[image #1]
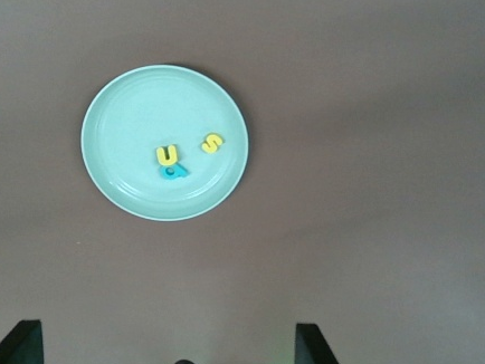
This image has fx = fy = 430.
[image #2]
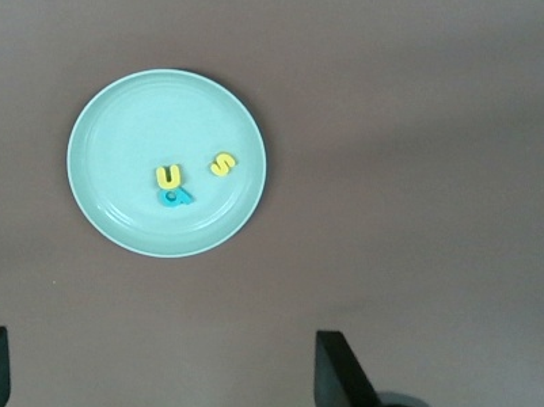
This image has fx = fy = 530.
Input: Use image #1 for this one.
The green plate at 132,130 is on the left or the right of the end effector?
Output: The green plate at 132,130 lies to the gripper's left.
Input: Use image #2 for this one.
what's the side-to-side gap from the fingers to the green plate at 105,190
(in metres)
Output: The lateral offset of the green plate at 105,190 from the gripper fingertips is 0.086 m to the left.
